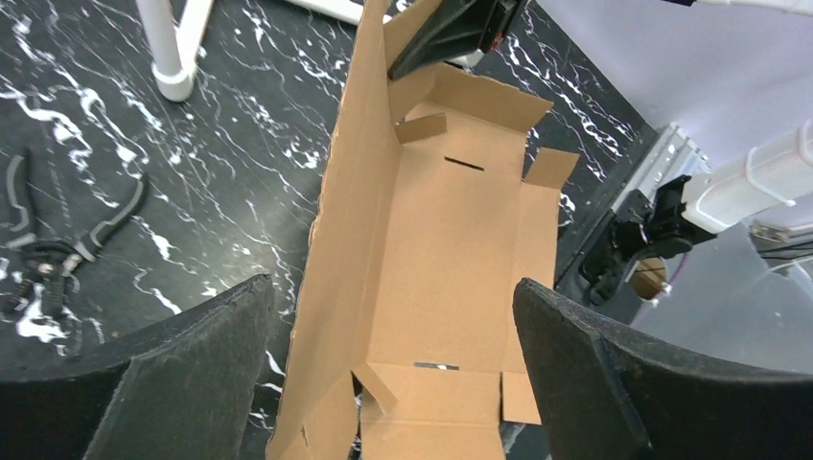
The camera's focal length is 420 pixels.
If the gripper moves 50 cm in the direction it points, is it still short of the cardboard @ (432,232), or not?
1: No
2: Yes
1: No
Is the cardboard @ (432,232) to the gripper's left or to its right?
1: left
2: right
2: right
